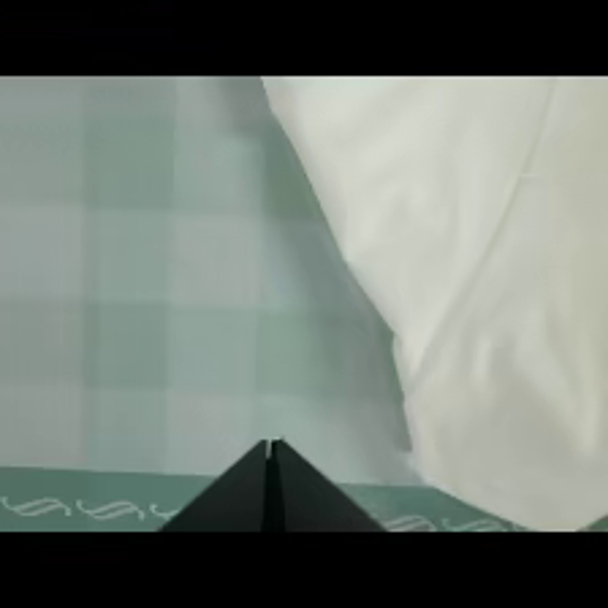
Query: Roughly how far is the surface at <156, 202> from the surface at <424, 215> in the actual scene? Reply in plain English.
Result: The vector from the surface at <156, 202> to the surface at <424, 215> has a length of 12.5 cm.
Query: Please report the distance between the lens and the surface at <223, 468>. Reply in plain English.
Result: In camera coordinates, the surface at <223, 468> has a depth of 31.2 cm.
Query: Quick one: depth of the surface at <28, 362>? Reply in plain English.
Result: The z-distance from the camera to the surface at <28, 362> is 30.1 cm.
Query: Give me the direct distance from the surface at <223, 468> to the surface at <495, 126>. Reply in plain English.
Result: Straight-line distance, the surface at <223, 468> to the surface at <495, 126>: 20.7 cm.
Query: How far away does the surface at <495, 126> sit from the point where this was shot? Reply in plain English.
Result: Relative to the camera, the surface at <495, 126> sits at a depth of 28.4 cm.
Query: Could you estimate how far the surface at <424, 215> is from the camera? Reply in plain English.
Result: Along the camera's viewing axis, the surface at <424, 215> is 28.8 cm out.
Query: distance from camera to the surface at <400, 199>? Reply in plain English.
Result: The z-distance from the camera to the surface at <400, 199> is 28.6 cm.
